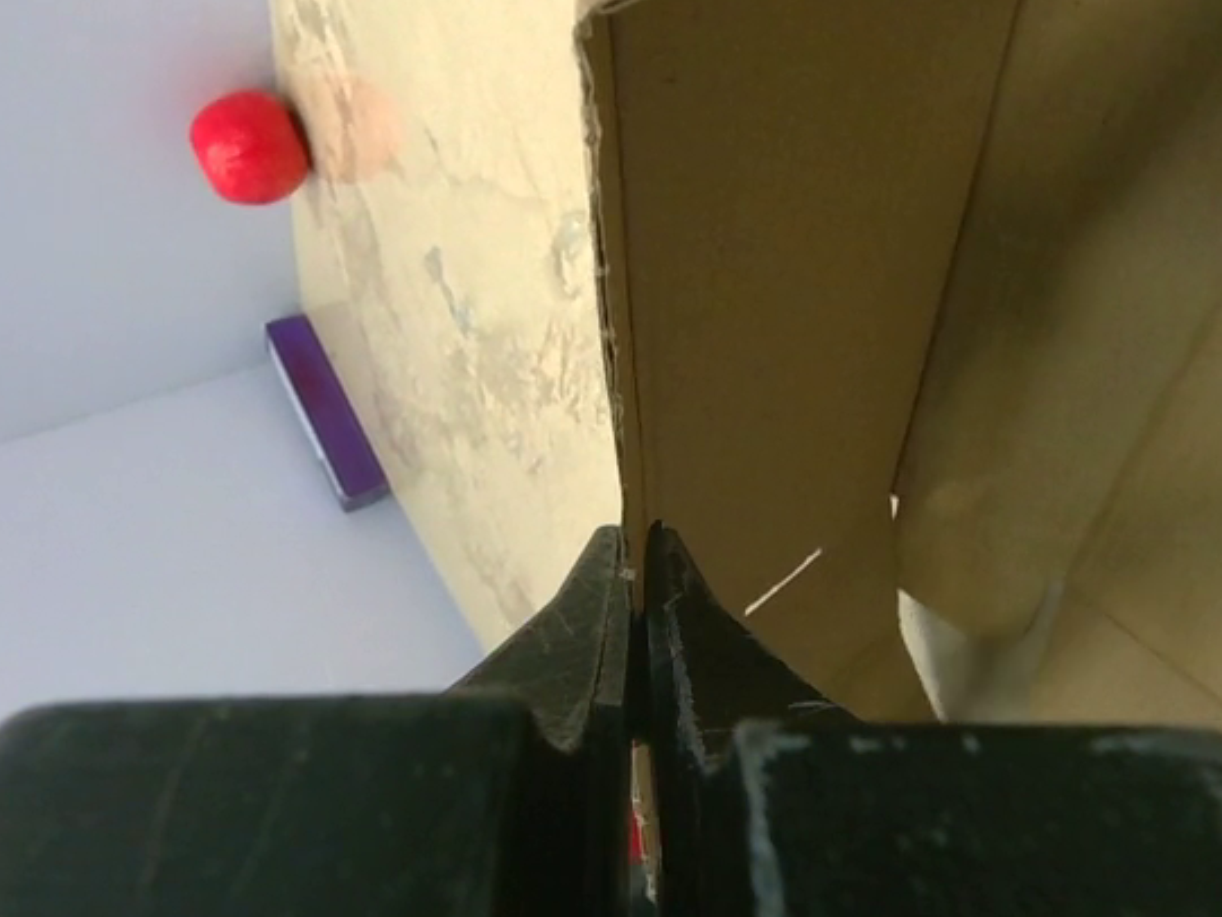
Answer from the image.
Prompt: Planning a pinch grasp: is the red ball narrower than the 100mm finger gap?
[A] No
[B] Yes
Response: B

Prompt: How much distance separates the camera from the red ball?
[A] 286mm
[B] 600mm
Response: B

